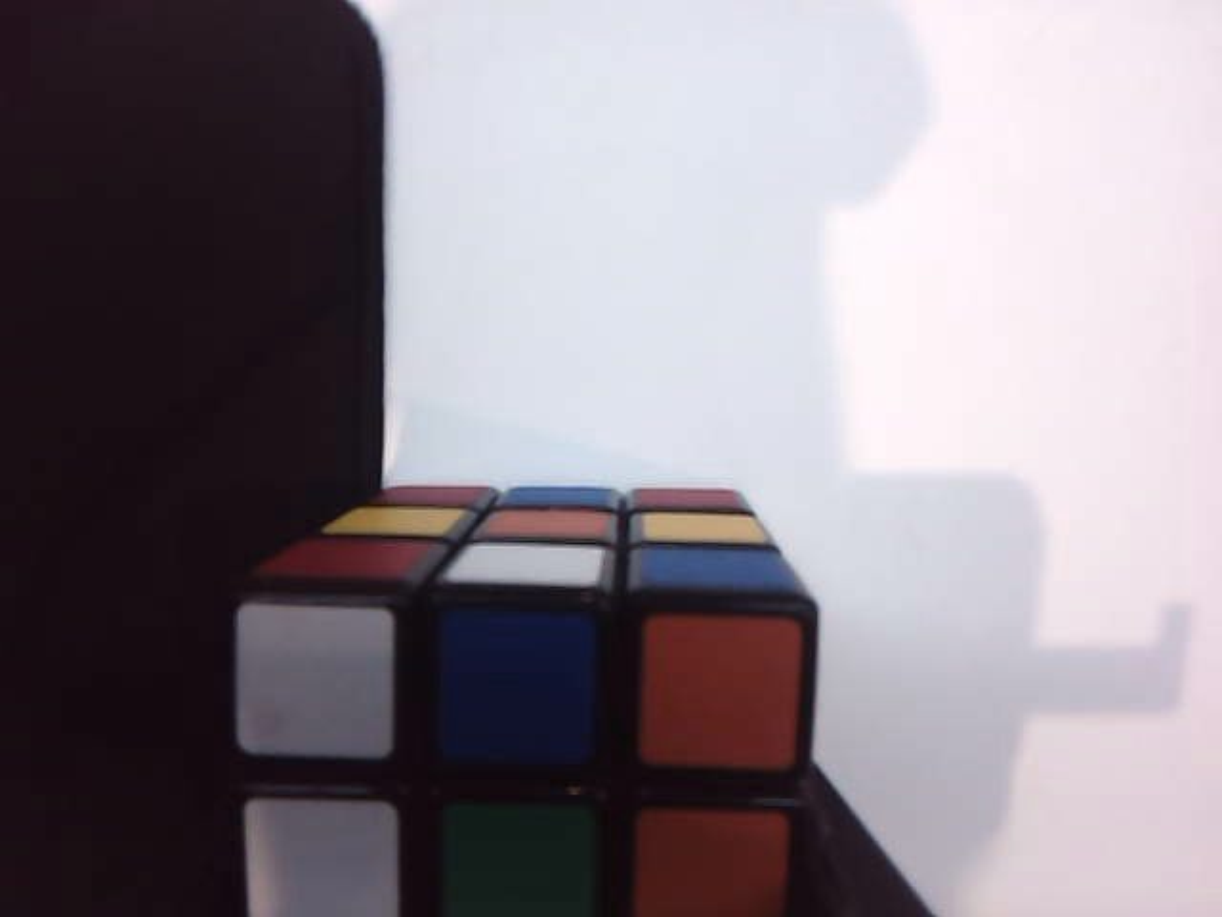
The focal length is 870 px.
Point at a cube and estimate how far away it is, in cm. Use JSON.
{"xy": [722, 616], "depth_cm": 8.2}
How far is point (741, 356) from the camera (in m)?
0.137
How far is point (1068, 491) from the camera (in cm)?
14.2
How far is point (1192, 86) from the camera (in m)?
0.133
